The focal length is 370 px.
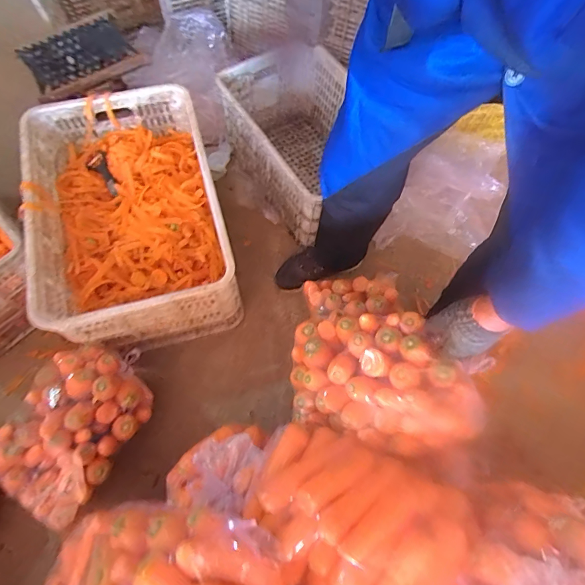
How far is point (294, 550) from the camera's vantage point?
0.539 meters

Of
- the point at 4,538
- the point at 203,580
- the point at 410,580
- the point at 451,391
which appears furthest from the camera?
the point at 4,538

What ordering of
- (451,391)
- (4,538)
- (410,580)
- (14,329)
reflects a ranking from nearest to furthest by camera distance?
(410,580), (451,391), (4,538), (14,329)

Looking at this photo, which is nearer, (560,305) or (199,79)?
(560,305)

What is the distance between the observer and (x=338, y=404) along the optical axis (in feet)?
2.201

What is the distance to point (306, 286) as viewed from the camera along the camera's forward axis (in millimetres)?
935

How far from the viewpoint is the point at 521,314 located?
0.438m

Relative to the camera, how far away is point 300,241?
1188mm

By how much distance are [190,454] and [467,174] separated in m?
1.123

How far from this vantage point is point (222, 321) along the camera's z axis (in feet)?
3.425

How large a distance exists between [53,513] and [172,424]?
11.41 inches

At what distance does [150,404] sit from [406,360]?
2.000 feet

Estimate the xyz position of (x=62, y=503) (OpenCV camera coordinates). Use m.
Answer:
(-0.467, 0.428, 0.759)

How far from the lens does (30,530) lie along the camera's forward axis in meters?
0.924

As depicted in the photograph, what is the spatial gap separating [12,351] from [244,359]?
66.0 cm

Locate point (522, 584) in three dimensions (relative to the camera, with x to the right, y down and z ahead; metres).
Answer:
(0.308, 0.390, 0.499)

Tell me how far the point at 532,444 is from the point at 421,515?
2.069ft

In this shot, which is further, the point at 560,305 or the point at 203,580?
the point at 203,580

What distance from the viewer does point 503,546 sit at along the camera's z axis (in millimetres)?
537

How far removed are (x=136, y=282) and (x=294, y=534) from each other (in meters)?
0.683

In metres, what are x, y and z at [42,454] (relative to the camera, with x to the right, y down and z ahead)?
(-0.531, 0.342, 0.792)

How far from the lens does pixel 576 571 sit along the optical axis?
0.504 metres

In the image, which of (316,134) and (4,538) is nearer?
(4,538)
